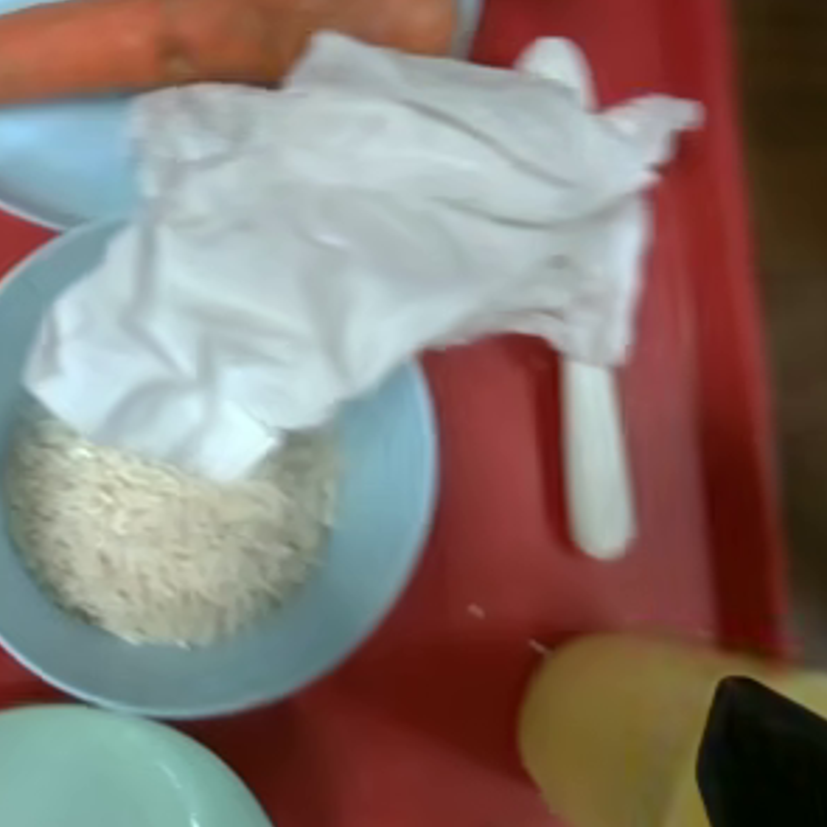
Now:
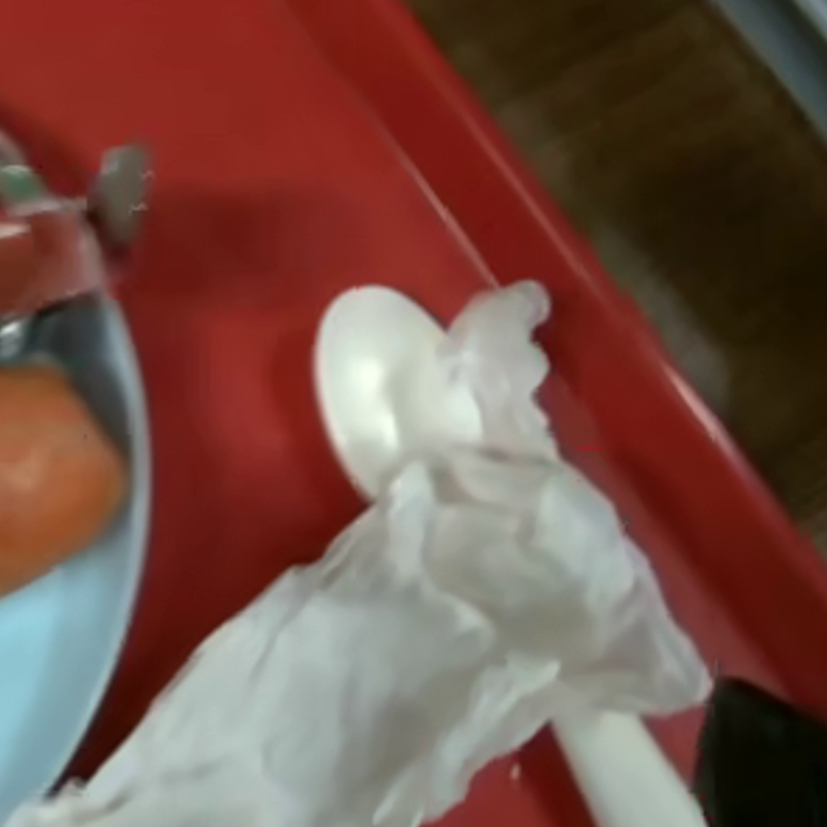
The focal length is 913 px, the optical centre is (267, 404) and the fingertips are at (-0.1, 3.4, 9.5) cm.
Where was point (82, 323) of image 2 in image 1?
out of view
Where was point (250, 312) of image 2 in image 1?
[527, 17]
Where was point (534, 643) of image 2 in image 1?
[570, 267]
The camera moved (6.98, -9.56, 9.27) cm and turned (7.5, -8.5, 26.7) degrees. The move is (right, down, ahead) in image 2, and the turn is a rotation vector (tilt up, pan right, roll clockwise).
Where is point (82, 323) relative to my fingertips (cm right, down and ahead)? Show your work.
Match in image 1: out of view, so can't triangulate
Depth by eye ≈ 16.9 cm
Right of the camera = (x - centre x) · depth / focal length = (82 - 267) · 16.9 / 913 = -3.4 cm
Down from the camera = (y - centre y) · depth / focal length = (323 - 404) · 16.9 / 913 = -1.5 cm
From the fingertips = (right, down, depth) - fingertips = (-3.4, -1.5, 16.9) - (-0.1, 3.4, 9.5) = (-3.3, -4.9, 7.4) cm
Between the fingers? no
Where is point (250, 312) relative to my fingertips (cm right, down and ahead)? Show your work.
Match in image 1: (527, 17)
Lens distortion: small
With the camera's turn undone = (527, 17) rotated by (-7.5, 8.5, -26.7) degrees = (481, 33)
Disparity in y = 33 - 312 = -279 px
Pixels from centre = 33 - 404 = -371 px
Depth = (focal length · move down - pixels from centre · move ahead) / disparity = (913 · (-9.56) - (-371) · 9.27) / (-279) = (-8728.28 - (-3439.17)) / (-279) = -5289.11 / (-279) = 19.0 cm
Right of the camera = (x - centre x) · depth / focal length = (250 - 267) · 19.0 / 913 = -0.4 cm
Down from the camera = (y - centre y) · depth / focal length = (312 - 404) · 19.0 / 913 = -1.9 cm
From the fingertips = (right, down, depth) - fingertips = (-0.4, -1.9, 19.0) - (-0.1, 3.4, 9.5) = (-0.3, -5.3, 9.5) cm
Between the fingers? no
